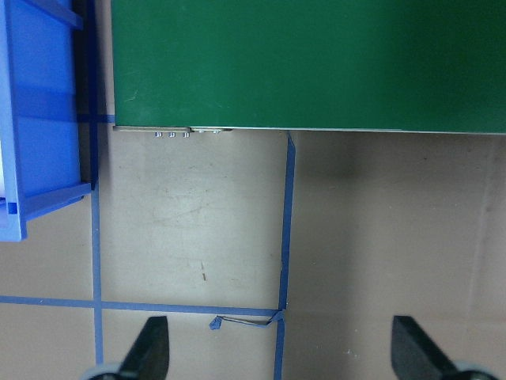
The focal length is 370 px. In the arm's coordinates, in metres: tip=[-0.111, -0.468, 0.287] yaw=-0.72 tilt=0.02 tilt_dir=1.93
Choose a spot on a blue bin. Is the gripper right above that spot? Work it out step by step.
Blue bin: at (39, 142)
Spot straight below the gripper: (270, 212)
Error right in the picture ≈ -0.227 m
Error up in the picture ≈ 0.089 m
Picture right, in the arm's axes = (cos(yaw), sin(yaw)) = (cos(-0.72), sin(-0.72)) = (0.752, -0.659)
Picture up, in the arm's axes = (-sin(yaw), cos(yaw)) = (0.659, 0.752)
Move = error right × picture right + error up × picture up = -0.227 × (0.752, -0.659) + 0.089 × (0.659, 0.752) = (-0.112, 0.217) m
Target = tip + move = (-0.111, -0.468) + (-0.112, 0.217) = (-0.223, -0.251) m
Distance to move = √((-0.112)² + 0.217²) = 0.244 m
Lined up (within 0.02 m)? 0.244 ≥ 0.02, so no
